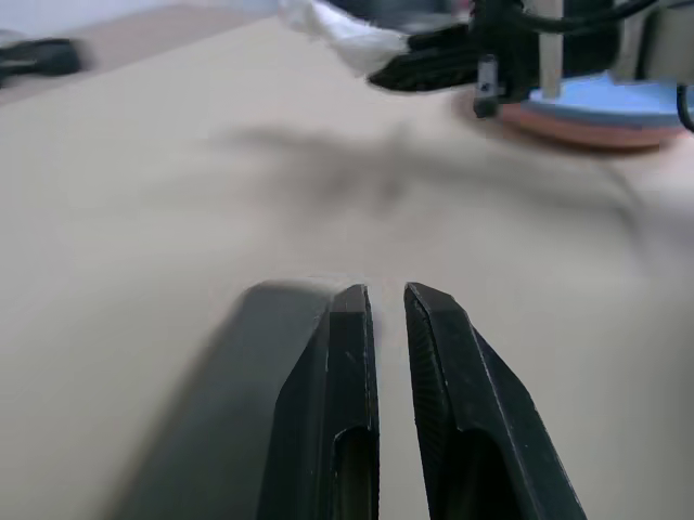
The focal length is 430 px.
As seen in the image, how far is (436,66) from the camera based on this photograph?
25.5 centimetres

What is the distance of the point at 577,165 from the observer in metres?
0.309

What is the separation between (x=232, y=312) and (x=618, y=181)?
0.270 metres

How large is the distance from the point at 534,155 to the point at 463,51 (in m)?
0.110

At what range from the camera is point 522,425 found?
0.198 feet

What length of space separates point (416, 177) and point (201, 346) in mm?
180

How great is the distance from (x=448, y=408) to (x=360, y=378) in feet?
0.043

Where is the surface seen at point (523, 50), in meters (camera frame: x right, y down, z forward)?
(0.094, -0.114, 0.229)

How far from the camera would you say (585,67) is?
0.232 meters

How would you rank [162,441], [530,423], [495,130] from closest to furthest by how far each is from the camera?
1. [530,423]
2. [162,441]
3. [495,130]

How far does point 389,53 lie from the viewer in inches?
10.36

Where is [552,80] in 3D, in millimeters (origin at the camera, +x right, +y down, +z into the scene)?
(111, -99, 230)

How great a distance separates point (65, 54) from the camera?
17.89 inches

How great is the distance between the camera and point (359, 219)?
0.255 metres

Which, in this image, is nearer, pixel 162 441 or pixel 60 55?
pixel 162 441

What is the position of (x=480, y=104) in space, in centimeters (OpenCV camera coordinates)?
(7.6, -9.0, 24.2)

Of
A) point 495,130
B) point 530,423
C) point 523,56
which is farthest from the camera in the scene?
point 495,130

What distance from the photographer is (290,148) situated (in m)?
0.317

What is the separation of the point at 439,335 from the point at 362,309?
1.5 cm

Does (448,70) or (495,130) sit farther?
(495,130)

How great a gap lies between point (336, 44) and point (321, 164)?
0.252 feet

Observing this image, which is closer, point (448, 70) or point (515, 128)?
point (448, 70)

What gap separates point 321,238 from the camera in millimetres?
239
